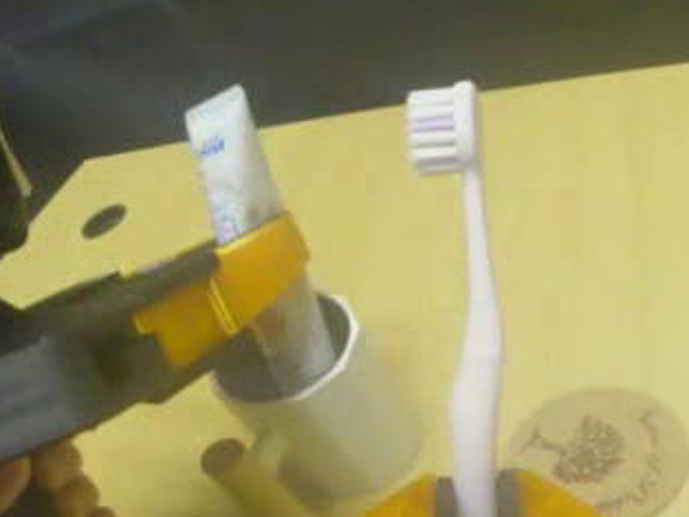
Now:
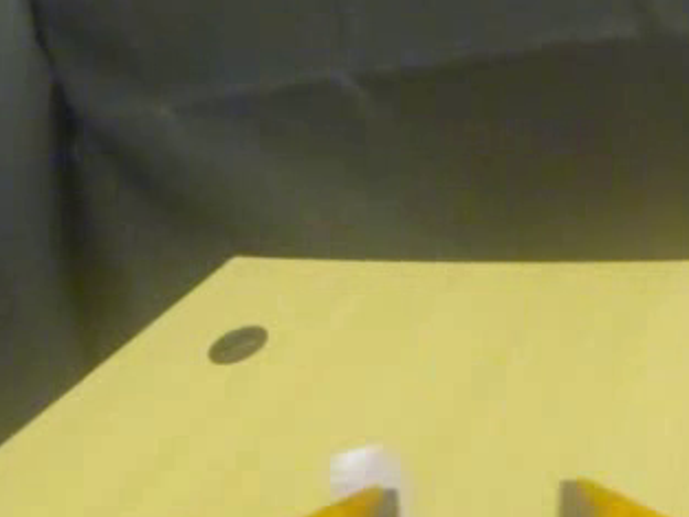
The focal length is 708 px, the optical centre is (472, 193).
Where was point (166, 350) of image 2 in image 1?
[50, 236]
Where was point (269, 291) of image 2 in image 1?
[120, 177]
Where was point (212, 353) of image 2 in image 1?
[85, 231]
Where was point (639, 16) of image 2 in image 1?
out of view
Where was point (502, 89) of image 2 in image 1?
out of view
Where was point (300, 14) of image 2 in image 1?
out of view
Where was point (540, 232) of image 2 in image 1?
[323, 99]
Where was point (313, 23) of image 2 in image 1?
out of view
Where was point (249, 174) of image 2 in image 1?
[86, 90]
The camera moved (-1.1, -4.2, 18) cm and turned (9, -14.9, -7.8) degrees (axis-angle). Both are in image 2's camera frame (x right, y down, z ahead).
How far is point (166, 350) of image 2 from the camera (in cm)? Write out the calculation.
Same point in image 1: (50, 236)
Lens distortion: too large to triangulate
Depth by eye ≈ 57.7 cm
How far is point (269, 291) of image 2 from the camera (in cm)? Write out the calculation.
Same point in image 1: (120, 177)
Lens distortion: too large to triangulate
Depth by eye ≈ 64.7 cm
